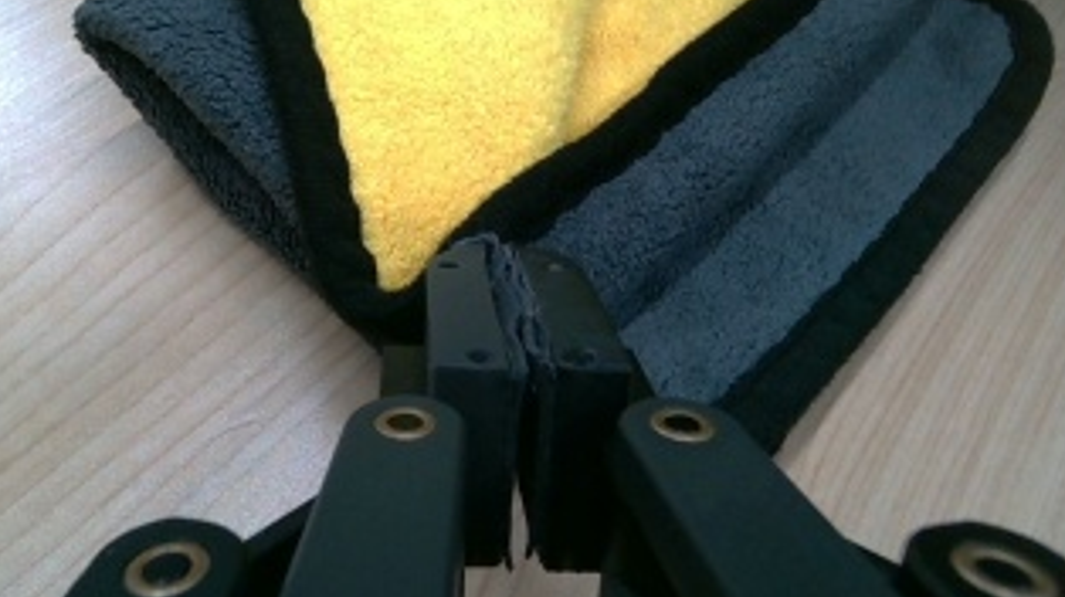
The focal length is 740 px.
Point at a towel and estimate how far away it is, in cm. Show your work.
Pixel: (680, 86)
Endpoints: (191, 169), (988, 169)
Size in pixels = 988 − 191 = 797 px
Real size ≈ 17.7 cm
Depth = focal length × real size / size in pixels = 740 × 17.7 / 797 = 16.4 cm
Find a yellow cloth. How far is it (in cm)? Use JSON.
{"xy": [507, 5], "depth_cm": 15.1}
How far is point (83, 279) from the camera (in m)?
0.139
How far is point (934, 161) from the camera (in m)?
0.167
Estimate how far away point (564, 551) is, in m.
0.079
